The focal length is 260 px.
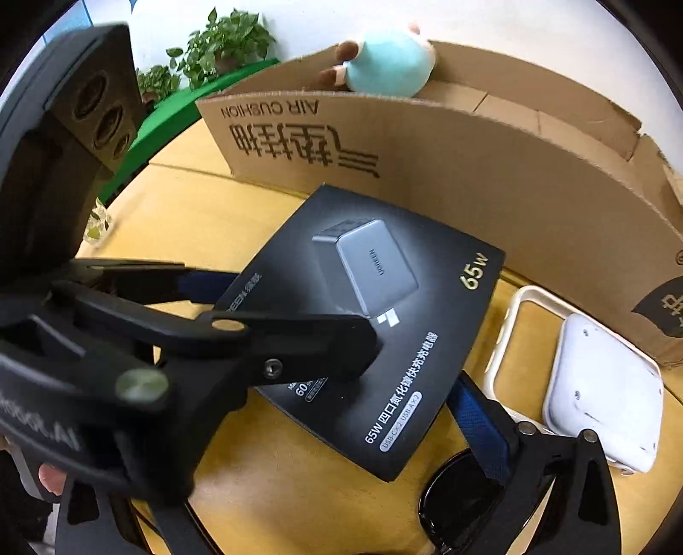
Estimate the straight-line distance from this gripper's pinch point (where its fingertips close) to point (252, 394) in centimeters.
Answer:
5.2

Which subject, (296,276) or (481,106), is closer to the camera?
(296,276)

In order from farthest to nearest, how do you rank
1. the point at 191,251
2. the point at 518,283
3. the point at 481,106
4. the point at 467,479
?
the point at 481,106, the point at 191,251, the point at 518,283, the point at 467,479

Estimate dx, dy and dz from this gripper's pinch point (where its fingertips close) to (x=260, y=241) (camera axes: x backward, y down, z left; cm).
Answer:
(-5.9, -7.6, 5.9)

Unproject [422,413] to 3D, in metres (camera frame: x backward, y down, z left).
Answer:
(-0.085, 0.043, -0.031)

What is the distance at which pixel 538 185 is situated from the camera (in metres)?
0.10

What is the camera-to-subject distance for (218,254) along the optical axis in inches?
7.52

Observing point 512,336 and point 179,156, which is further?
point 179,156

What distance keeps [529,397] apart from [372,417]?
0.294 feet

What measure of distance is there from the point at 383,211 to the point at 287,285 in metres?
0.06

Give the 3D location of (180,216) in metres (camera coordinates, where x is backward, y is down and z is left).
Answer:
(-0.235, -0.084, 0.168)

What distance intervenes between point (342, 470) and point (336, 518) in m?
0.03

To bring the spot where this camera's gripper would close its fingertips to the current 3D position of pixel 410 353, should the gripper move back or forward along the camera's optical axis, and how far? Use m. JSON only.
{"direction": "back", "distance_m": 0.034}

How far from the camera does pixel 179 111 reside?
0.61 meters

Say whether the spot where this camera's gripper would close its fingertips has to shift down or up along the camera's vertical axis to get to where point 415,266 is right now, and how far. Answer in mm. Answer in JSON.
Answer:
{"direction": "up", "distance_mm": 49}

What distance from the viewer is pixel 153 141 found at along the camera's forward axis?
1.958ft

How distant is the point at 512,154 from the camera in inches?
3.95

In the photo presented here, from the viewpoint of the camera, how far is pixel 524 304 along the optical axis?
127 mm

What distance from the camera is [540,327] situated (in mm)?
118

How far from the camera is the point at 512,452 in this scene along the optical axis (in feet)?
0.18

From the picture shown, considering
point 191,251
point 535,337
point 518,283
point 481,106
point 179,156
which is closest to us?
point 535,337

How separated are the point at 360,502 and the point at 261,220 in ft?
0.67

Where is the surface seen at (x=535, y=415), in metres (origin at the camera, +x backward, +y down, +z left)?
(-0.097, 0.063, -0.103)

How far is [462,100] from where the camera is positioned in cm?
24.8

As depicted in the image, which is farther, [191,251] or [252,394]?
[191,251]

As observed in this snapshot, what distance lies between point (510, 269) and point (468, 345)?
9.7 cm
